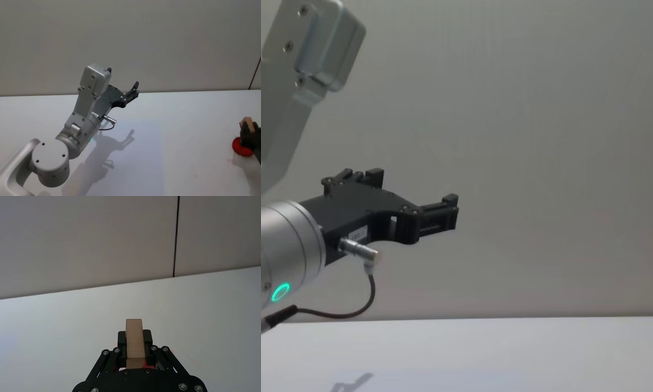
<question>Length of the straight line joining the stamp near <134, 336> and the spot at pixel <114, 260>?</question>
<answer>approximately 261 mm</answer>
<question>How far back is the spot at pixel <21, 285> relative to the spot at pixel <30, 345>, as seen by the camera?</question>
<answer>approximately 109 mm</answer>
<question>From where this photo was taken, how far away is the stamp near <134, 336>?</question>
<answer>approximately 159 mm</answer>
